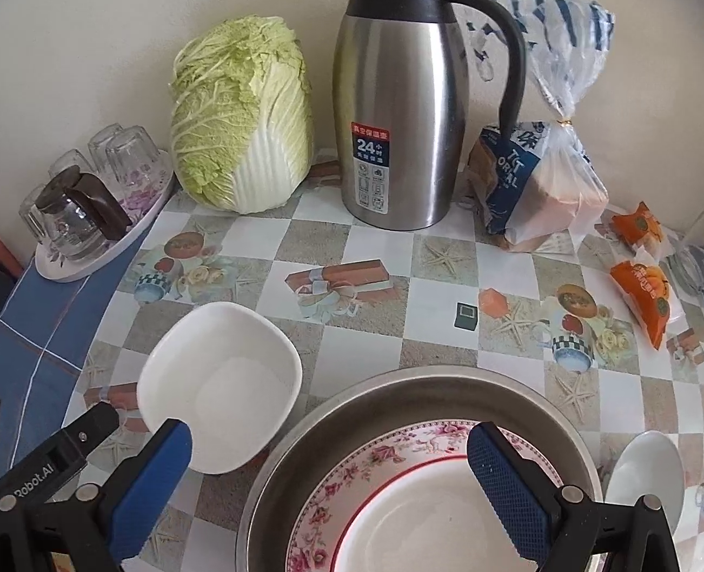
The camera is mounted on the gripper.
Compared to the basin seen at (429,392), how much farther from the lens is the spot at (208,376)? Reply in plain English. Answer: The spot at (208,376) sits 5.7 centimeters further back.
Let me know the depth of the red-rimmed plate seen at (429,560). Reply in plain English. Answer: It's roughly 15.2 centimeters from the lens.
Say whether the spot at (216,520) sits closer to the lens than the spot at (293,503) does. Yes or no? Answer: No
depth of the floral plate seen at (321,538)
Reply in plain English. Answer: It's 15.3 centimeters away.
Can you tell how far the spot at (193,509) is from the camera? Reply in plain English. Answer: It's 19.2 centimeters away.
